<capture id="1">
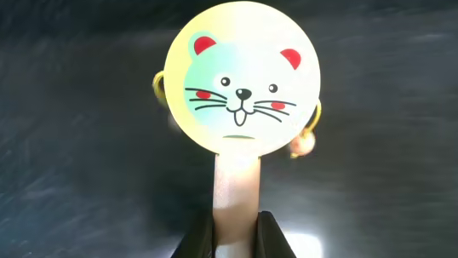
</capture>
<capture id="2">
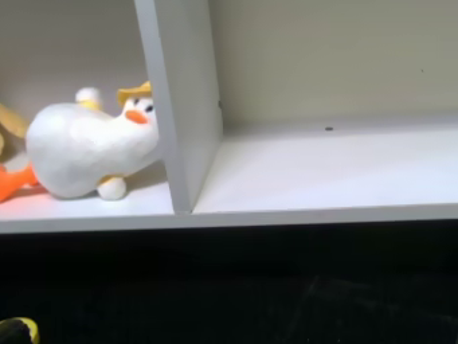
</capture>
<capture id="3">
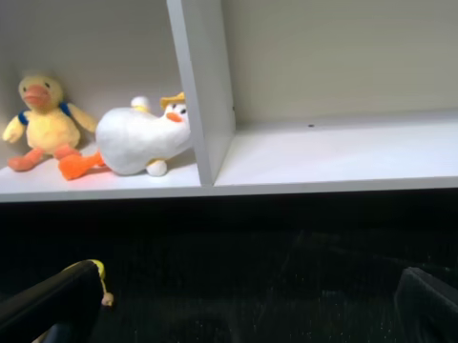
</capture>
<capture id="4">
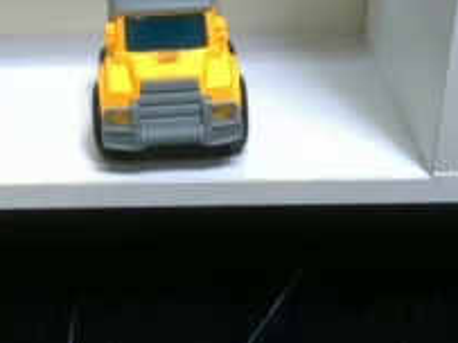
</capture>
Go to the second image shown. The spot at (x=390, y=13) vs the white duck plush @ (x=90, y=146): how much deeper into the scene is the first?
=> About 0.071m.
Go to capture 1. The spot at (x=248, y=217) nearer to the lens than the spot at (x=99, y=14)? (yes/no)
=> Yes.
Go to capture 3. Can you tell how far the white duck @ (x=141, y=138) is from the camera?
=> About 0.347m.
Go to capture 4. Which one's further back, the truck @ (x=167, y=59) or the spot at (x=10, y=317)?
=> The spot at (x=10, y=317).
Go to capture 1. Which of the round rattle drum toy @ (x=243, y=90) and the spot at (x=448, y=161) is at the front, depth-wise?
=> The round rattle drum toy @ (x=243, y=90).
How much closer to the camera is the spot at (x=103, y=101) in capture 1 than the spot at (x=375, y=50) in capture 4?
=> 0.239m.
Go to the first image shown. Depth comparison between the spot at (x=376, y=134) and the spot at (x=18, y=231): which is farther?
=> The spot at (x=376, y=134).
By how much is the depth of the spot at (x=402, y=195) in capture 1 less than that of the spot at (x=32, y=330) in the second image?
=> 0.183m.
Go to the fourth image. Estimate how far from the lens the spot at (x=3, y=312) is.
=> About 0.375m.
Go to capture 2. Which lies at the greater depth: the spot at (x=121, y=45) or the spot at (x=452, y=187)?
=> The spot at (x=121, y=45).
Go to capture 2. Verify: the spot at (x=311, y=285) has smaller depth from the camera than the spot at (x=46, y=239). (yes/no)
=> Yes.
